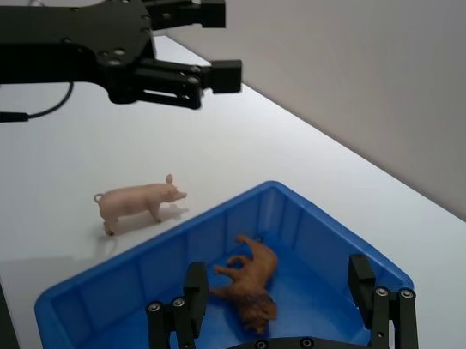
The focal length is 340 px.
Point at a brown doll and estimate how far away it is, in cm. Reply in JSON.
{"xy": [257, 309], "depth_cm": 29.6}
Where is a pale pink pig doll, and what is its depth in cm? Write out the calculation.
Location: (118, 203)
Opposite edges: (100, 215), (182, 192)
Size in the image = sqrt((182 - 100)^2 + (215 - 192)^2) = 85 px
Real size: about 9.0 cm
Distance = focal length * real size / size in the image = 340 * 9.0 / 85 = 36.0 cm
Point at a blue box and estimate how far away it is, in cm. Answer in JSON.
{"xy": [91, 315], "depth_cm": 26.7}
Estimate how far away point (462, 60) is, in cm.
41.5
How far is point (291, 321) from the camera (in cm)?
31.8
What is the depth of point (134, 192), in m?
0.362
